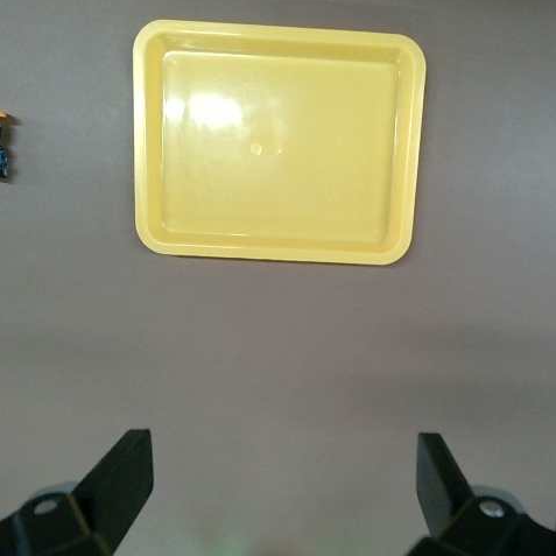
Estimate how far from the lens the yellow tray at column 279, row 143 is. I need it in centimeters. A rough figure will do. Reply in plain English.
The yellow tray at column 279, row 143 appears at a camera distance of 55 cm.
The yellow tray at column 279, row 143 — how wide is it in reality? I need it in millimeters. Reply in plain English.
From the image, the width of the yellow tray at column 279, row 143 is estimated at 336 mm.
